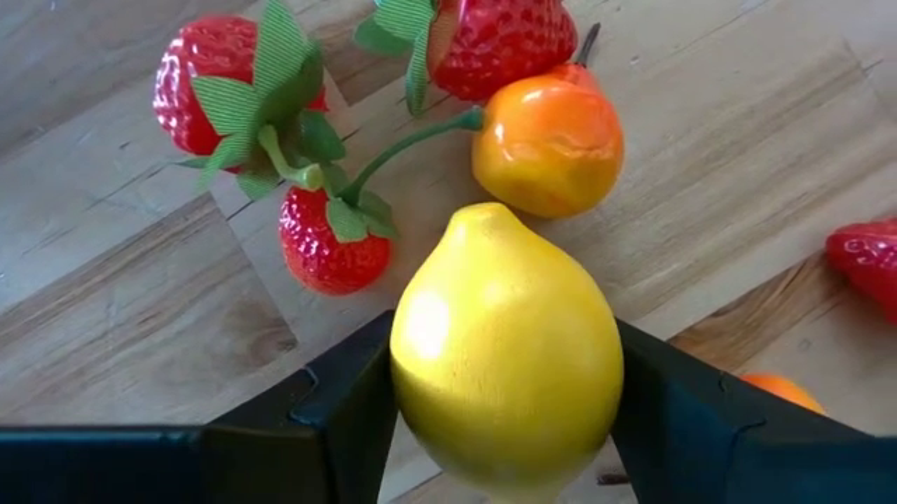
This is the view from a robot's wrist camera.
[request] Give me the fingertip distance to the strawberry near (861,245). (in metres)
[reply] approximately 0.08m
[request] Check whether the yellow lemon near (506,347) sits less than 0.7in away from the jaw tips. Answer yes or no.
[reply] no
